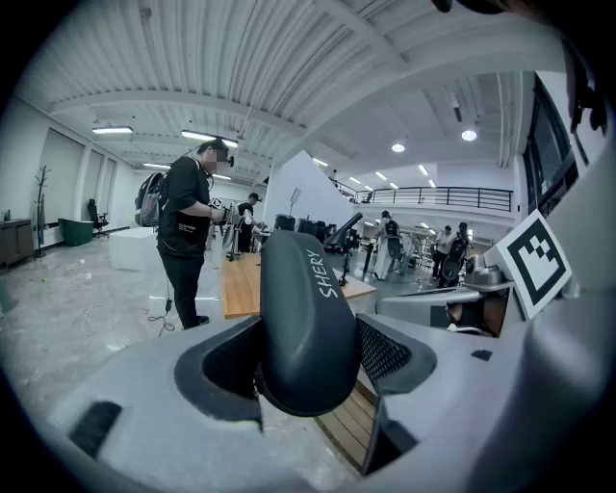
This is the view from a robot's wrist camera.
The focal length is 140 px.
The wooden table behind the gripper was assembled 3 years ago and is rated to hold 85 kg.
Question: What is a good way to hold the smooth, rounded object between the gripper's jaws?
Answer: Gently but firmly, by its sides.

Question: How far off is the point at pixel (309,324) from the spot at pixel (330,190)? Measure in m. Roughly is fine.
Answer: 5.63

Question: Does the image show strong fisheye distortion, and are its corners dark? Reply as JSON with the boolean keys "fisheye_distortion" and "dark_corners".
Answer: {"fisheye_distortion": true, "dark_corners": true}

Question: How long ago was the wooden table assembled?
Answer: 3 years ago

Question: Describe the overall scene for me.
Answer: A gripper holds a dark, rounded object in the foreground of a large, bright indoor workspace. Several people stand around tables and equipment, and one on the left wears a backpack and something on his head. A railed upper level is visible in the background.

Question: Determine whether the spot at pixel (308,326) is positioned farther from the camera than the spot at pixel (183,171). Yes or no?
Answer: No.

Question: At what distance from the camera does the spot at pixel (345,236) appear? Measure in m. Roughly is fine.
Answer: 0.93

